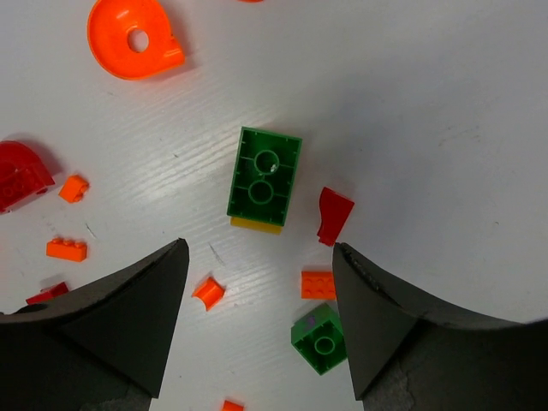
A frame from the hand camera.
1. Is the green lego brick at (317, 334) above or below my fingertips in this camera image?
Below.
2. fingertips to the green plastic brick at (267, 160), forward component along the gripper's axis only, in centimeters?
Approx. 5.1cm.
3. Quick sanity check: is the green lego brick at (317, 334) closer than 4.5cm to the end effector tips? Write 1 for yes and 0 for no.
0
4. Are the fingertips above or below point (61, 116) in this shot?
Below.
